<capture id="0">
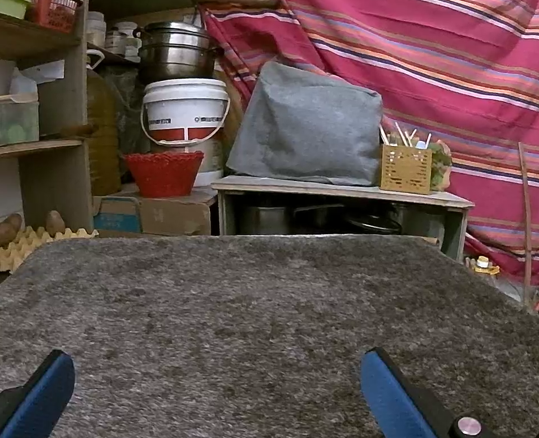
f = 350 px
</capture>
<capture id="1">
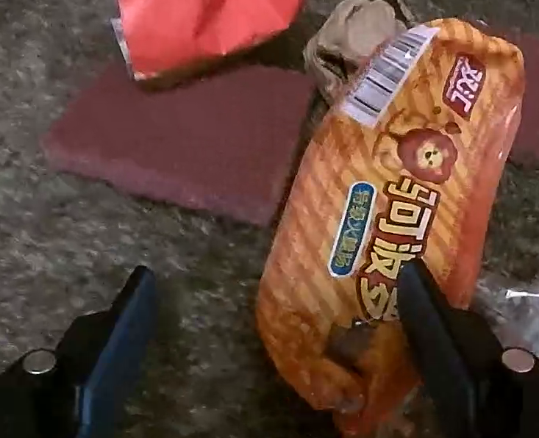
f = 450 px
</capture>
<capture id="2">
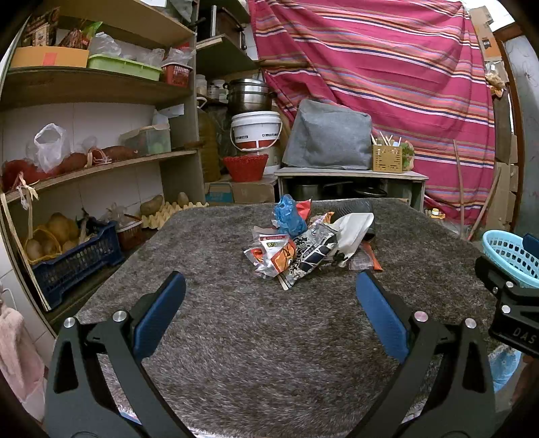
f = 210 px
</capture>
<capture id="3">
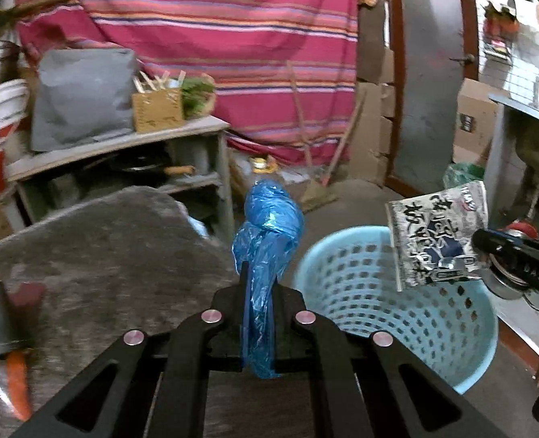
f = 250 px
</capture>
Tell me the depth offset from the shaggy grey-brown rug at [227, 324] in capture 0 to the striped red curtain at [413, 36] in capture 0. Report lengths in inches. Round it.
33
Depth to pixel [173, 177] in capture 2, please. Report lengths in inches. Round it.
38
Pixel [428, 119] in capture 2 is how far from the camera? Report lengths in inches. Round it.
39
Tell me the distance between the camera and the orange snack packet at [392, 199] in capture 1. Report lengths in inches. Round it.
4
